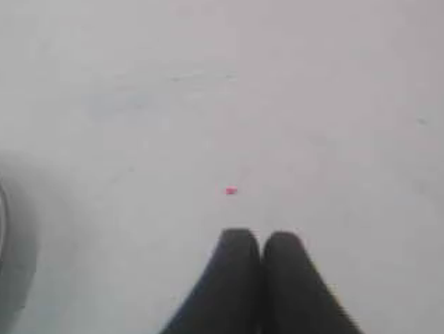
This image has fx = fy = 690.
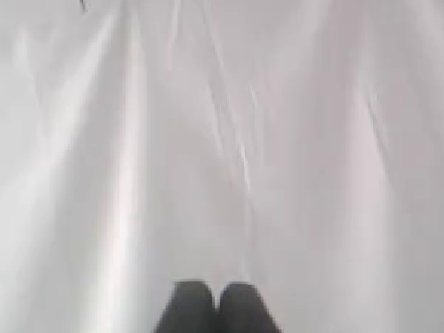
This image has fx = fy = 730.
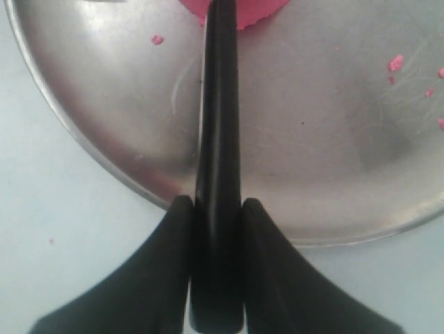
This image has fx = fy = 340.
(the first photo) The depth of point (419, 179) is 40.1 cm.
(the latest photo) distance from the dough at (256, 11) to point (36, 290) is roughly 16.8 cm
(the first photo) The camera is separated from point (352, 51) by 52.1 cm.
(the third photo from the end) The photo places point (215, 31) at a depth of 57.7 cm.
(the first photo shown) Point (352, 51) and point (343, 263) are 21.6 cm apart.
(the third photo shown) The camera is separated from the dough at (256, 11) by 16.5 cm.
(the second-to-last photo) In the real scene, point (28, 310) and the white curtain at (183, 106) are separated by 15.4 cm, point to point.
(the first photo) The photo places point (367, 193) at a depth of 39.8 cm.
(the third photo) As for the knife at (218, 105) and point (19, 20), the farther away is point (19, 20).
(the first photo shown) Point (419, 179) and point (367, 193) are 3.2 cm apart.
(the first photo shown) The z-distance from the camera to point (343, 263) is 36.1 cm.
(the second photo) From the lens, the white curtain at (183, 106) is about 45.6 cm away.
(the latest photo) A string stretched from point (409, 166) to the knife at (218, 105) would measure 10.4 cm.
